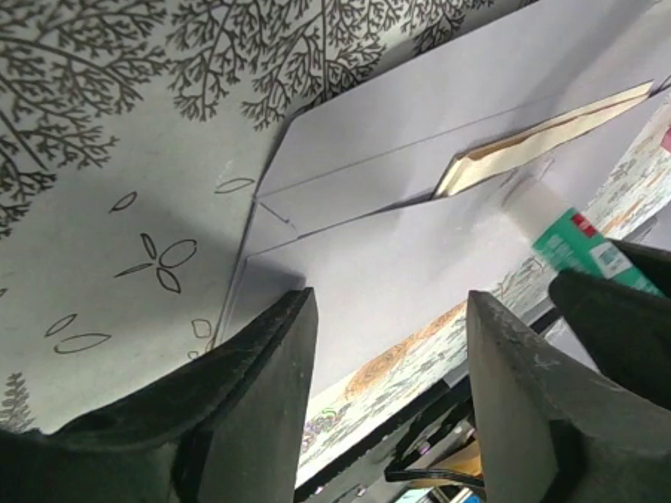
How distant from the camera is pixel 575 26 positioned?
142 mm

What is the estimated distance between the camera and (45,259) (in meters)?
0.09

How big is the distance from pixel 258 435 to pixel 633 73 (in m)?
0.18

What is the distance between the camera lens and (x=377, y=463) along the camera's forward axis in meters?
0.46

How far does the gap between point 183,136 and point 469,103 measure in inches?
2.84

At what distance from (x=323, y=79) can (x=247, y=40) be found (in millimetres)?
19

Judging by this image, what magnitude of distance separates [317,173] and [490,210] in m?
0.10

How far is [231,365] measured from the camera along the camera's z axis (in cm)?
9.8

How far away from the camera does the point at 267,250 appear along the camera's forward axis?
126mm

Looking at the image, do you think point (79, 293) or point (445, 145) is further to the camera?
point (445, 145)

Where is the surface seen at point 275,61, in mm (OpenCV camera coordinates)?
(-8, -26, 88)

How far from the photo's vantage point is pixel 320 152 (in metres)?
0.11

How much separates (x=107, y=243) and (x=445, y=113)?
0.243 ft

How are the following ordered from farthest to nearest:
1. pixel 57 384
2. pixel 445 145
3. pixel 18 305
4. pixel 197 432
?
pixel 445 145 > pixel 57 384 > pixel 18 305 > pixel 197 432

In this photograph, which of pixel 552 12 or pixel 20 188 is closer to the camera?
pixel 20 188

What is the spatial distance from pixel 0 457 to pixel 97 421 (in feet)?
0.12

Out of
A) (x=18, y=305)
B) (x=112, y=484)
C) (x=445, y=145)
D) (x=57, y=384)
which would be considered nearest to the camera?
(x=112, y=484)

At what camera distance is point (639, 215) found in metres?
0.52

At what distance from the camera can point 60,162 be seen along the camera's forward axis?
3.03 inches

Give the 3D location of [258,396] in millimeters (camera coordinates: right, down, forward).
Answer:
(-10, 20, 90)

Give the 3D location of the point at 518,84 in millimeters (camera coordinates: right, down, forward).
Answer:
(43, -40, 146)

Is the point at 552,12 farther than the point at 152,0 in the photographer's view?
Yes

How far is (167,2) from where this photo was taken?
70 millimetres
